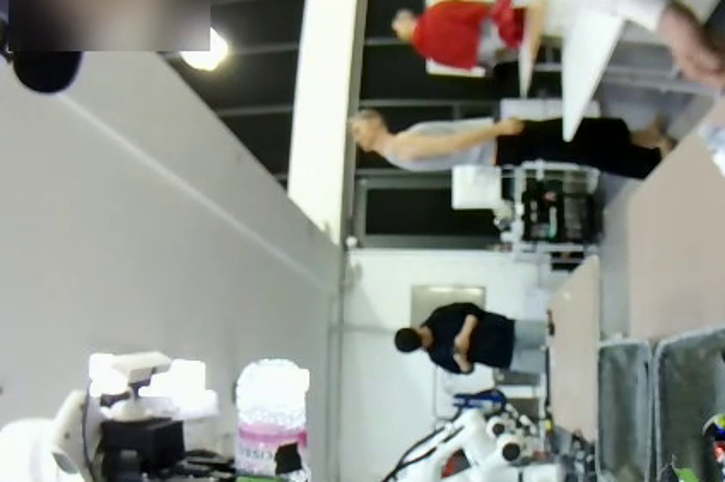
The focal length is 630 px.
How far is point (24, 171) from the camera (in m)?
1.73
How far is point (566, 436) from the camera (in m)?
2.44
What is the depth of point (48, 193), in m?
1.88
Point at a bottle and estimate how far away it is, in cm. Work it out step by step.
Pixel: (272, 387)
Edge pixels: (270, 475), (272, 359)
Size in pixels = sqrt((272 - 270)**2 + (475 - 359)**2) = 116 px
True size ~ 9.5 cm
Distance = focal length * true size / size in pixels = 630 * 9.5 / 116 = 51.6 cm
